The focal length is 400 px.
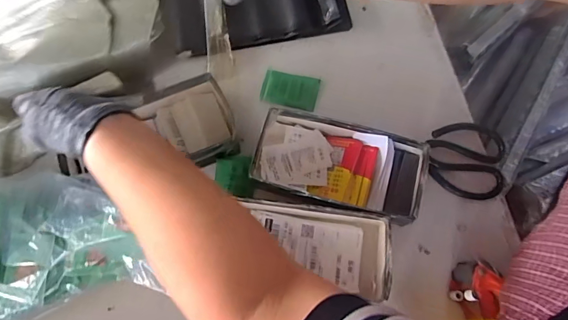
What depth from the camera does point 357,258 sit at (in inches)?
20.29

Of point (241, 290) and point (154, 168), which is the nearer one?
point (241, 290)

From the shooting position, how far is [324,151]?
1.822 ft

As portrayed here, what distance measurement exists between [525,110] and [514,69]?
13.5cm

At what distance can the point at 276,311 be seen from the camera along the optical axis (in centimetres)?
27.2

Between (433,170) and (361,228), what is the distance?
0.133m

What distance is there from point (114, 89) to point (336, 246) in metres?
0.323

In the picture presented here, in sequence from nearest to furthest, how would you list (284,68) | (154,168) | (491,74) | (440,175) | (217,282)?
1. (217,282)
2. (154,168)
3. (440,175)
4. (284,68)
5. (491,74)

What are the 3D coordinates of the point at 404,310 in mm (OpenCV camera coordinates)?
(148, 186, 500)

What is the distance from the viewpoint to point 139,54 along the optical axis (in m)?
0.415

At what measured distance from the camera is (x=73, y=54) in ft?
1.349

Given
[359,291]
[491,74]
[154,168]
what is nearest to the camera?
[154,168]

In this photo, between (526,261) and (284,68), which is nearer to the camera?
(526,261)

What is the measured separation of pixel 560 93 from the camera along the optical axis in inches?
39.62

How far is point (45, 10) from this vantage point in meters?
0.436

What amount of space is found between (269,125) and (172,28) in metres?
0.229

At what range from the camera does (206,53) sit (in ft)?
2.058

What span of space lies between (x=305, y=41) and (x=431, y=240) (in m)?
0.348

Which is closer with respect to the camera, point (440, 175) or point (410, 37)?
point (440, 175)

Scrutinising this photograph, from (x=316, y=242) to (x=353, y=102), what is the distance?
0.717 ft

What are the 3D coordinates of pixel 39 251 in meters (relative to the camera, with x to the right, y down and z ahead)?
(-0.276, 0.103, 0.455)

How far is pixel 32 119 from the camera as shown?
36.8 centimetres

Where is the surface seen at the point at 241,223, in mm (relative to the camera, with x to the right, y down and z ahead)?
(-34, 51, 325)
